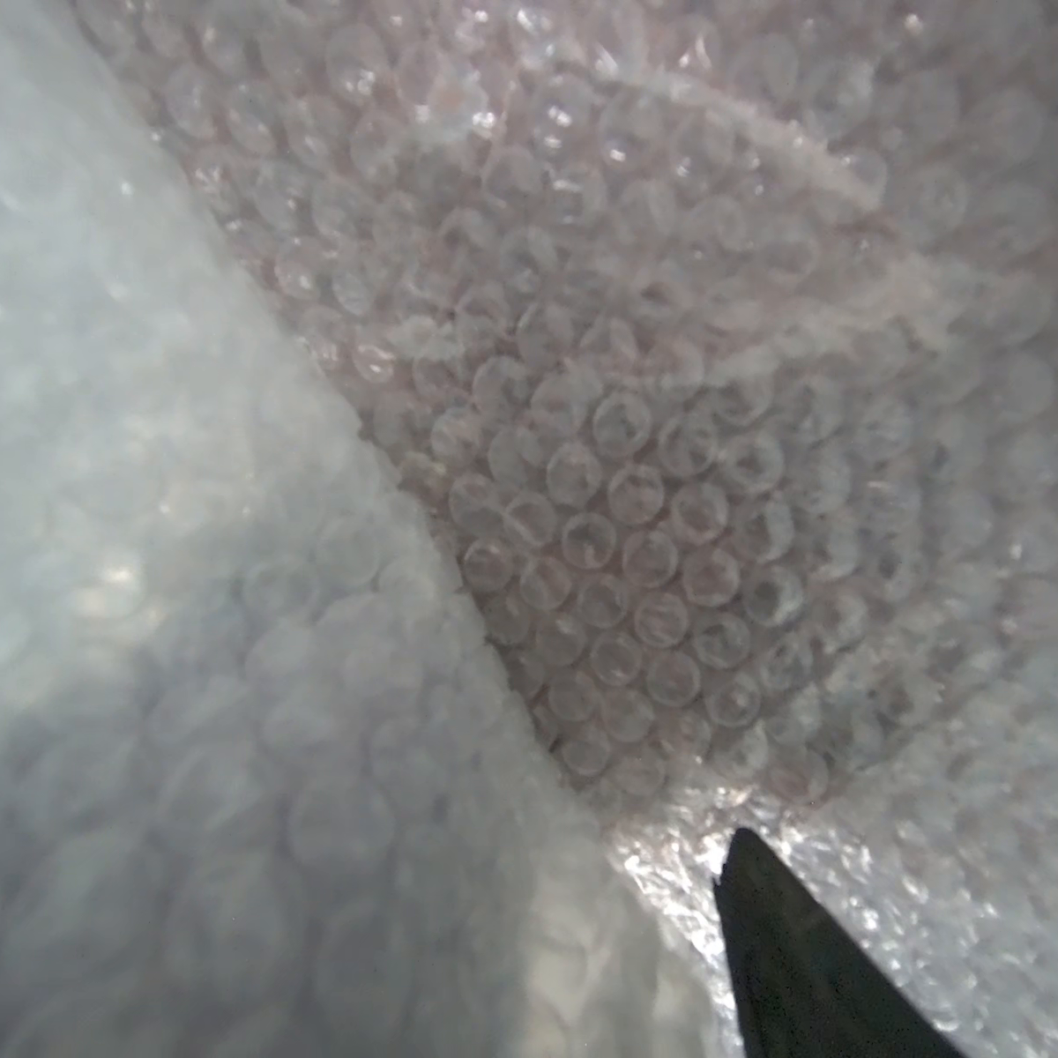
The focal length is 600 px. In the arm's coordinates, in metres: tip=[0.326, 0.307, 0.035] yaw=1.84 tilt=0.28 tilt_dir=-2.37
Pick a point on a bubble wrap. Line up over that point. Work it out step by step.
Bubble wrap: at (837, 332)
Spot straight below the gripper: (529, 791)
Error right in the image: about 0.045 m
Error up in the image: about 0.077 m
Image right, in the arm's axes = (cos(yaw), sin(yaw)) = (cos(1.84), sin(1.84)) = (-0.266, 0.964)
Image up, in the arm's axes = (-sin(yaw), cos(yaw)) = (-0.964, -0.266)
Move = error right * image right + error up * image up = 0.045 * (-0.266, 0.964) + 0.077 * (-0.964, -0.266) = (-0.086, 0.023) m
New position = tip + move = (0.326, 0.307) + (-0.086, 0.023) = (0.240, 0.330) m
Length of the move = sqrt((-0.086)^2 + 0.023^2) = 0.089 m
Lined up already (within 0.02 m)? 0.089 >= 0.02, so no
